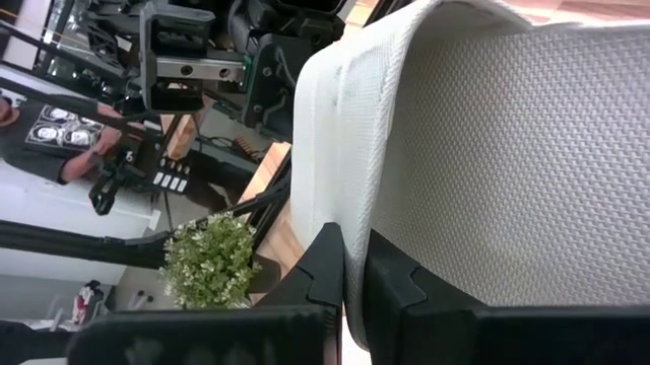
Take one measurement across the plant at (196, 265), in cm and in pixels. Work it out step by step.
Actual span ≈ 15.1 cm
Edge pixels: (162, 272), (250, 256)
Apparent span = √((250 - 162)² + (272 - 256)²) = 89 px
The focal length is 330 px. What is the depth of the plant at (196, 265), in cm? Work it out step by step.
Distance = focal length · actual span / apparent span = 330 · 15.1 / 89 = 56.0 cm
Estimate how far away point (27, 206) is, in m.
3.153
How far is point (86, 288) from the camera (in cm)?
338.8
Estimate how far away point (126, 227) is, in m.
3.555
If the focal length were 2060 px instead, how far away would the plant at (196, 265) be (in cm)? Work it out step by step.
Distance = focal length · actual span / apparent span = 2060 · 15.1 / 89 = 349.5 cm
